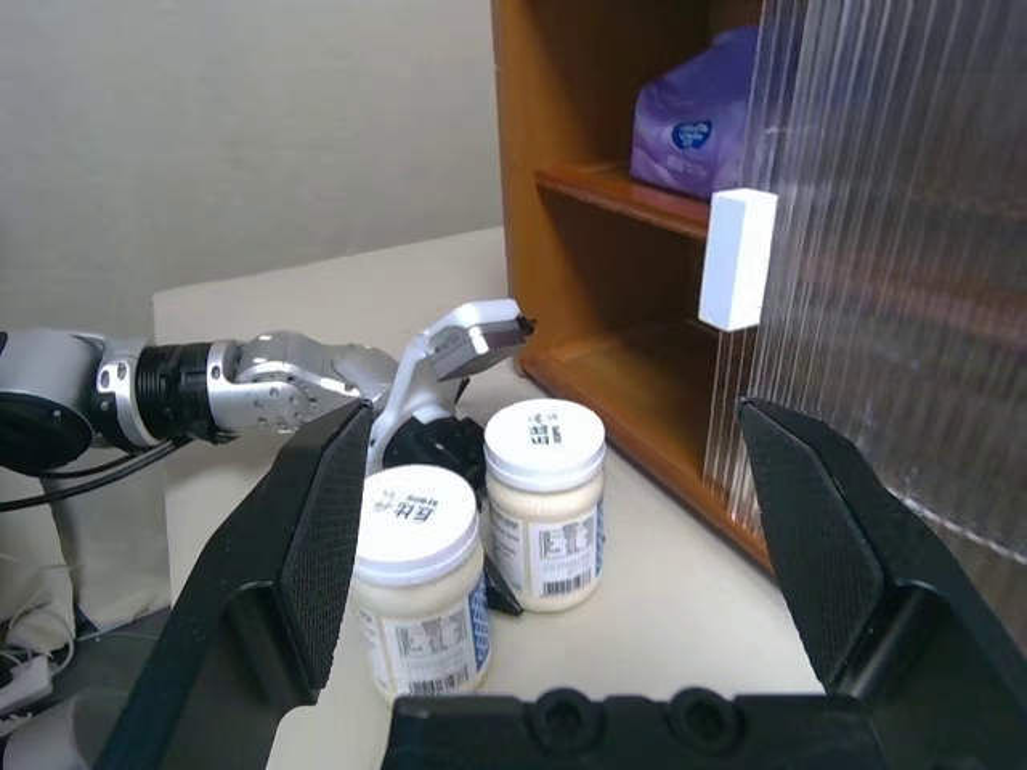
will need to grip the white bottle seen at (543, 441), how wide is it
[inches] 2.0in
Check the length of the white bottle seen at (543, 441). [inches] 4.0in
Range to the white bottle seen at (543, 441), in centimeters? 28.3cm
